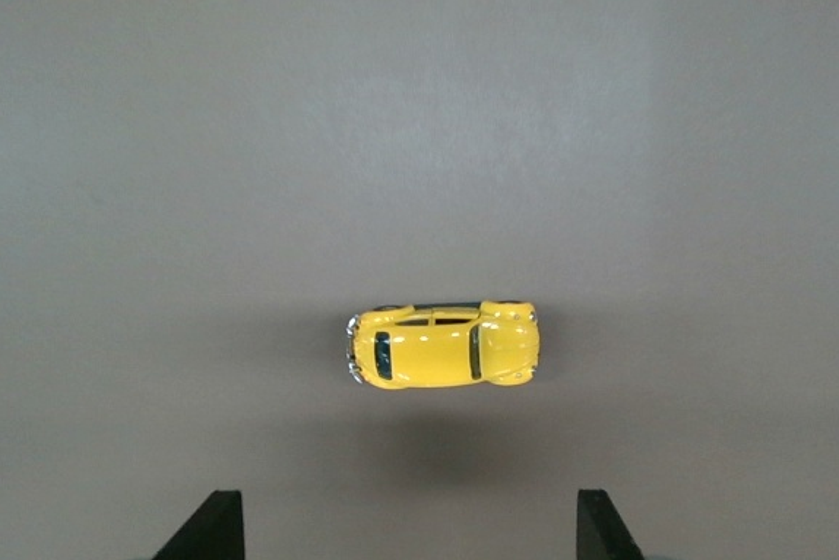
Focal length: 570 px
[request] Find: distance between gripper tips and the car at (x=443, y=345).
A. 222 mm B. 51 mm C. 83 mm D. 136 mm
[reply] D
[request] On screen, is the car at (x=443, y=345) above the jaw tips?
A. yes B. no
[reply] A
